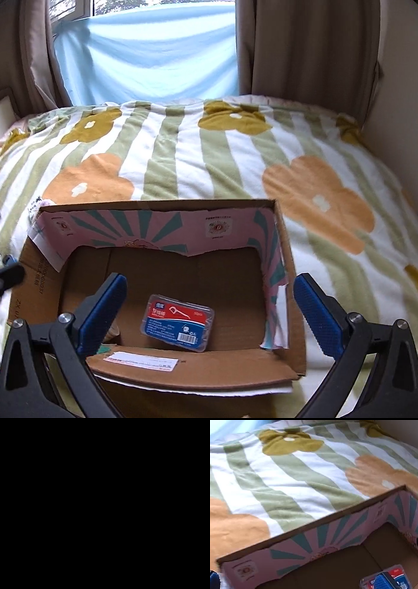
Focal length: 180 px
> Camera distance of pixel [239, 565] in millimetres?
The camera sees pixel [239, 565] at a depth of 199mm.
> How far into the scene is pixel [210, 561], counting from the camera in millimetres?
Pixel [210, 561] is at a depth of 277mm.
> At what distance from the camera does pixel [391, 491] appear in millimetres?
The estimated depth of pixel [391, 491] from the camera is 280mm.
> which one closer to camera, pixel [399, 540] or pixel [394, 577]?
Between pixel [399, 540] and pixel [394, 577], the one closer to the camera is pixel [394, 577].
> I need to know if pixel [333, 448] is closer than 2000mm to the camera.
yes
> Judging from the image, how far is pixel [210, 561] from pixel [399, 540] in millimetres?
The estimated distance from pixel [399, 540] to pixel [210, 561] is 354mm.
